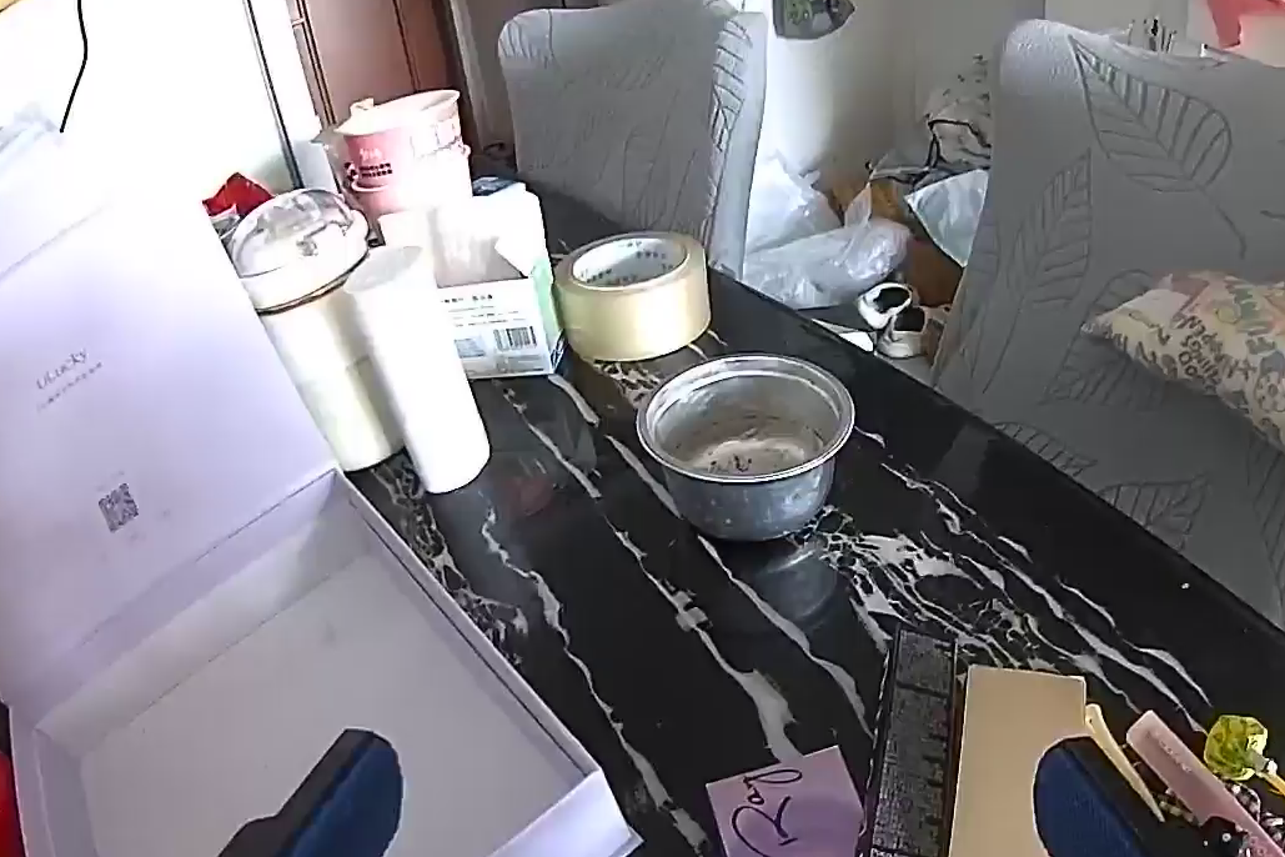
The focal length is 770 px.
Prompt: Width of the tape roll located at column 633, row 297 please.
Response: I'd say 9.9 cm.

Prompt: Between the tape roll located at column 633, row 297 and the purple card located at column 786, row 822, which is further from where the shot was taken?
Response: It's the tape roll.

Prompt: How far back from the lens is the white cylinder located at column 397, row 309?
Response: The camera is 34.2 cm from the white cylinder located at column 397, row 309.

